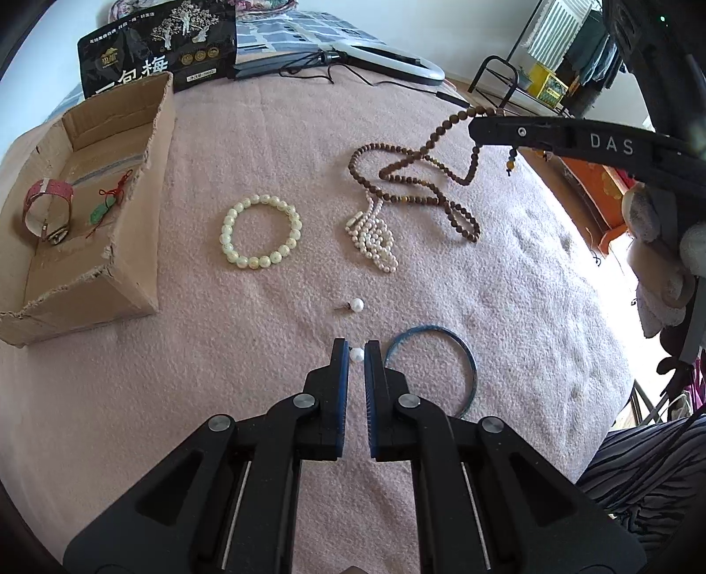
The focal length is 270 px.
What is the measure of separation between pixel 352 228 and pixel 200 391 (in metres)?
0.15

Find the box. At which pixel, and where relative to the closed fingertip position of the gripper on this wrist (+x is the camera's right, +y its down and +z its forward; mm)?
[145, 212], offset (-123, -74, -8)

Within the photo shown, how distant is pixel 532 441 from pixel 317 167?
0.29 m

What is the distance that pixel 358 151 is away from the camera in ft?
0.79

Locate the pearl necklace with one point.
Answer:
(373, 239)

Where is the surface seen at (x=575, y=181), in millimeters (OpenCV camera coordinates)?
(1328, -583, 1150)

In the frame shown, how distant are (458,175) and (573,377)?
248mm

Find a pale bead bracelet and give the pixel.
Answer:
(260, 232)

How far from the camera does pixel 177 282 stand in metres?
0.15

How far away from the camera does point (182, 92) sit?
258 mm

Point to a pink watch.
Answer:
(46,209)

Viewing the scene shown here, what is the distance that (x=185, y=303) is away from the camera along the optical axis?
145 mm

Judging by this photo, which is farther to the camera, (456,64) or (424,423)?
(456,64)

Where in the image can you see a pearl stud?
[356,353]

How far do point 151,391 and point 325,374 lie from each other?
0.375ft

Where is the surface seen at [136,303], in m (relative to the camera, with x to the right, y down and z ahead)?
(-0.119, 0.013, 0.113)

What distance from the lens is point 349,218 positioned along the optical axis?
0.671 ft

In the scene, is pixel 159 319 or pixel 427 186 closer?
pixel 159 319

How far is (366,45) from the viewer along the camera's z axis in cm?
48.5

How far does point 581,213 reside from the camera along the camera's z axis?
1108mm

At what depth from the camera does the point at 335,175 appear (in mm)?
225

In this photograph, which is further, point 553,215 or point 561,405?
point 553,215

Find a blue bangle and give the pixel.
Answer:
[469, 356]
